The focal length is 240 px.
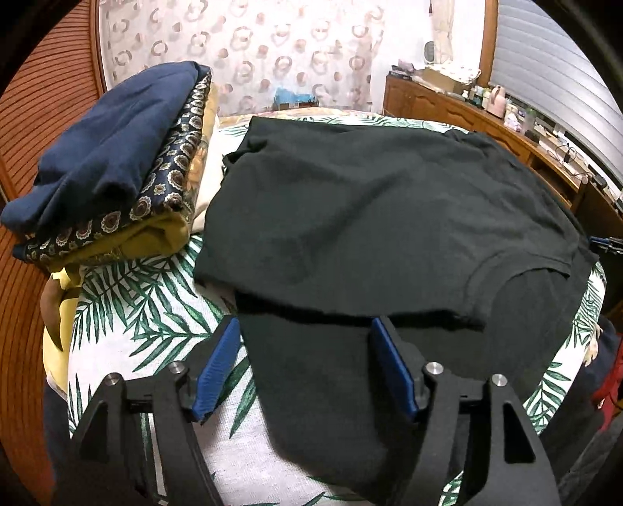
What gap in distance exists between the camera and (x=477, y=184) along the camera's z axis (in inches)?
9.08

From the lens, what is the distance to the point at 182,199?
13.7 cm

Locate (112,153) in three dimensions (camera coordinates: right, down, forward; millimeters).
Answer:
(-110, -62, 94)

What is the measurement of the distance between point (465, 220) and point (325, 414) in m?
0.19

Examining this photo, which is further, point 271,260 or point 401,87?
point 401,87

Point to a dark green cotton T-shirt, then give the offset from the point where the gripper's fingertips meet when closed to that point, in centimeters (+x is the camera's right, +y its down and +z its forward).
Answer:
[374, 218], offset (5.2, -6.7, 4.1)

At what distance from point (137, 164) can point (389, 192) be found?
0.631 ft

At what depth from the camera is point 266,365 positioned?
109mm

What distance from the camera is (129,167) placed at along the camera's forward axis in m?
0.10

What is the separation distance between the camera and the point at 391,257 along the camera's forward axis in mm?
149

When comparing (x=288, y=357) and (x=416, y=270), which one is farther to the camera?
(x=416, y=270)

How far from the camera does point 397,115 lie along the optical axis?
1.78m

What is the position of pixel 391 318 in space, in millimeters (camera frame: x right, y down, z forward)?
(48, 31, 125)

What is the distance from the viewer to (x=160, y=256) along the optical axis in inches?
6.29

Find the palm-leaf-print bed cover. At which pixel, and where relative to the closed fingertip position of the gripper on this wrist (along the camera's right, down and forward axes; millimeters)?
[129, 311], offset (-118, -1, -2)

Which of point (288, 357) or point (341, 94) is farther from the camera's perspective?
point (341, 94)

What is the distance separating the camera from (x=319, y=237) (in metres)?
0.15

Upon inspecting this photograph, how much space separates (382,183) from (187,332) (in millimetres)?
192

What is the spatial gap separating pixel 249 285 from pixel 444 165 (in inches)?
10.84
